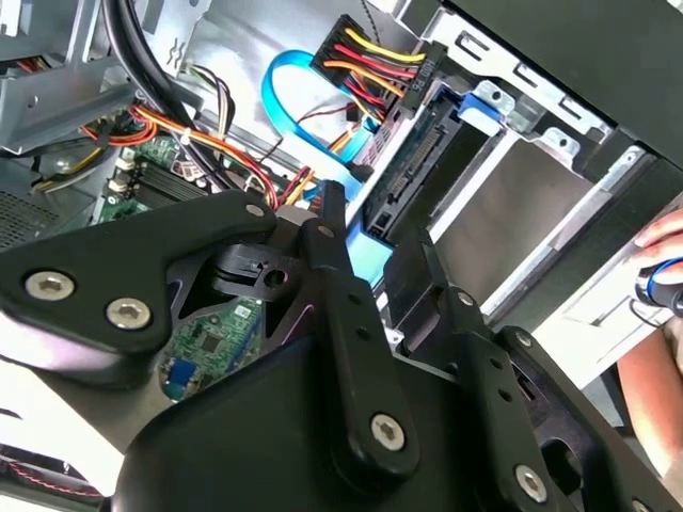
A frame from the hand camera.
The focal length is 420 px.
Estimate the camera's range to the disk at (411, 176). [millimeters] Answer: 187
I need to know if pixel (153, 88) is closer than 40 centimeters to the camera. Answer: yes
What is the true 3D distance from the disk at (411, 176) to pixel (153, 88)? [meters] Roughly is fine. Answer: 0.14
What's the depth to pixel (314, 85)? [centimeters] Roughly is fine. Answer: 31
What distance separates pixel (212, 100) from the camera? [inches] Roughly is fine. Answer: 12
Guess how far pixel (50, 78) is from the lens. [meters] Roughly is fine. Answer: 0.19
